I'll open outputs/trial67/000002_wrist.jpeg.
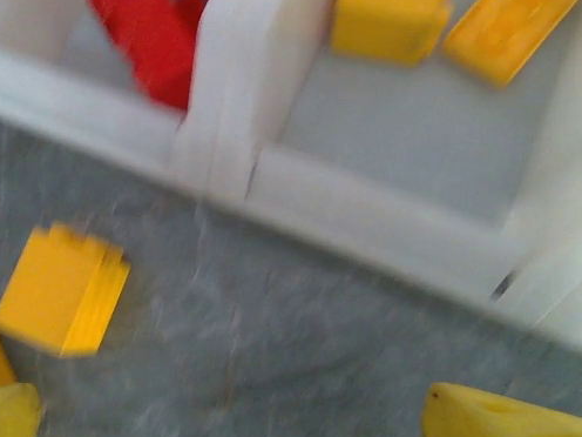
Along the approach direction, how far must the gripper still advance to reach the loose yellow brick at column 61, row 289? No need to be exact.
8 cm
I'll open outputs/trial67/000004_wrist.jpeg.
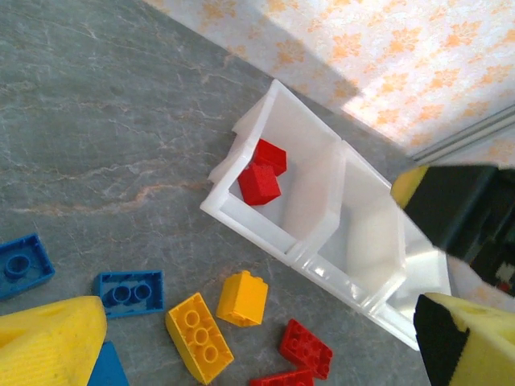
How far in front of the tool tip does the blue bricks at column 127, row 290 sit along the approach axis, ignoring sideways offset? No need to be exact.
11 cm
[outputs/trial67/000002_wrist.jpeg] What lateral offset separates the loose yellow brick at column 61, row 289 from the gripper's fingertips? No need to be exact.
6 cm to the left
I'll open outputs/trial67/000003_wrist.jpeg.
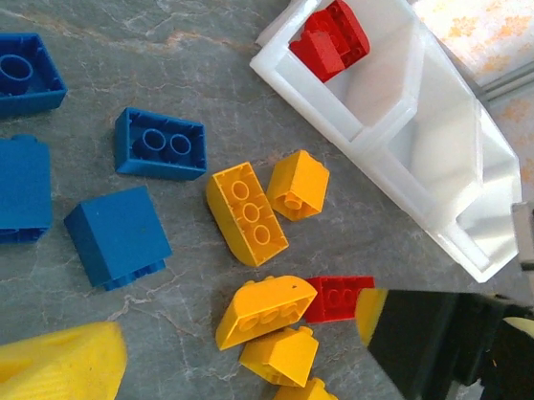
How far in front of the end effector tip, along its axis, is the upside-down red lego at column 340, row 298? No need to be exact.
15 cm
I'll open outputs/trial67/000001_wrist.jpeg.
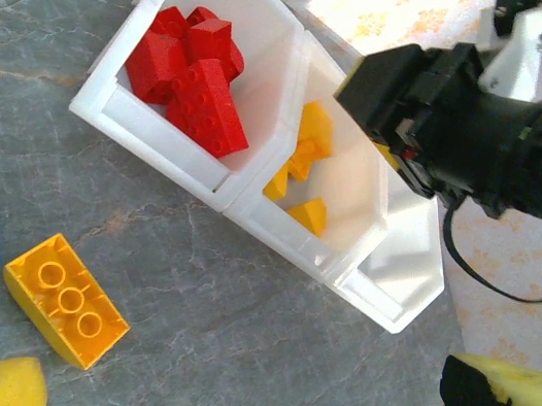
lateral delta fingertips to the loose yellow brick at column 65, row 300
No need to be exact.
9 cm to the left
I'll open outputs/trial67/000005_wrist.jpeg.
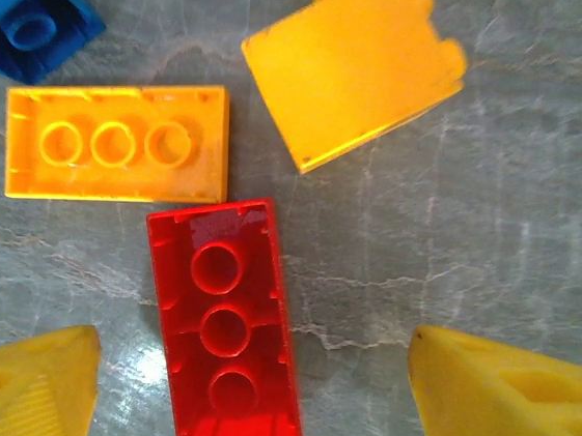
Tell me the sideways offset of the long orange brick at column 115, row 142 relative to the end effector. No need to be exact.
4 cm to the left
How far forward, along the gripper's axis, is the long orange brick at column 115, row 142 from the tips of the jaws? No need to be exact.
4 cm
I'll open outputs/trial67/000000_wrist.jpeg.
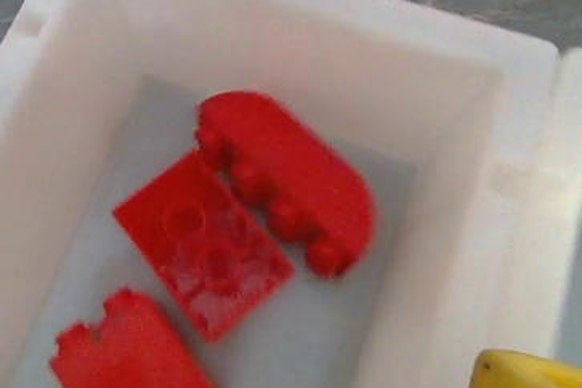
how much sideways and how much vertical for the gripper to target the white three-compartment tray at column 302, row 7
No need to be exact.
2 cm to the right, then 4 cm up
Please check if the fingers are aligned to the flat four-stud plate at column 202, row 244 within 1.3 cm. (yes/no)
no
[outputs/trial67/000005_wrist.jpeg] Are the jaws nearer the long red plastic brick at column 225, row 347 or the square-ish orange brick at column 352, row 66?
the long red plastic brick
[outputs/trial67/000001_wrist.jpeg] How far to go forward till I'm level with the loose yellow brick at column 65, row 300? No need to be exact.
10 cm
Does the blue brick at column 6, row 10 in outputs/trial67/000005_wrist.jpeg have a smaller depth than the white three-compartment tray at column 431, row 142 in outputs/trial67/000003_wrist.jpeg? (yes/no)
yes
